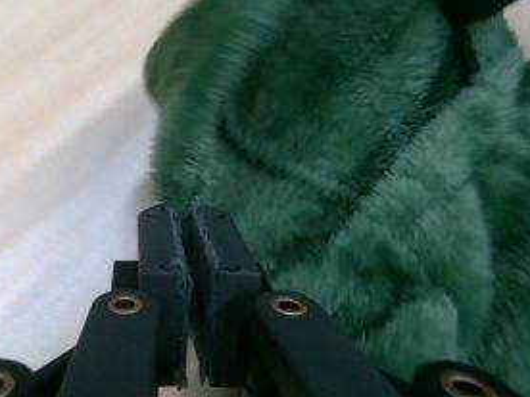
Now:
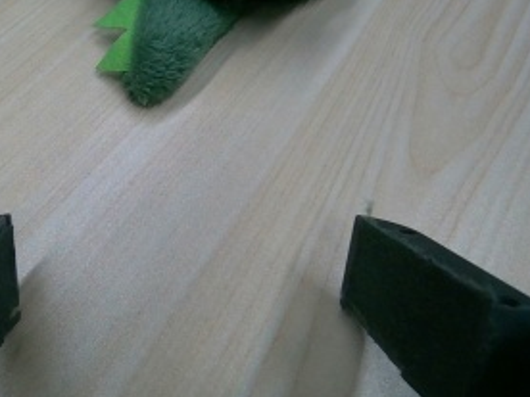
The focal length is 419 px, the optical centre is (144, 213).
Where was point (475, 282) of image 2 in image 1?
on the gripper
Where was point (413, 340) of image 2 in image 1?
on the gripper
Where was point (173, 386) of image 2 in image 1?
out of view
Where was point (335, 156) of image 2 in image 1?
out of view
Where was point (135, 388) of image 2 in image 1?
out of view
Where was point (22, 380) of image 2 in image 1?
out of view
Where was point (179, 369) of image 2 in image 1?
out of view
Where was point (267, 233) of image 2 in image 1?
out of view
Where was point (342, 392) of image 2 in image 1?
out of view
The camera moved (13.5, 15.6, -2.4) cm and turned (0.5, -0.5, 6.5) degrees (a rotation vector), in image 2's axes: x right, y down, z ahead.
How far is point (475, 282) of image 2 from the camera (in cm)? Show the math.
In image 1: it moves with the camera, so can't triangulate
Estimated depth ≈ 6.0 cm
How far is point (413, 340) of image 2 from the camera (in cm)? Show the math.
In image 1: it moves with the camera, so can't triangulate
Estimated depth ≈ 7.1 cm
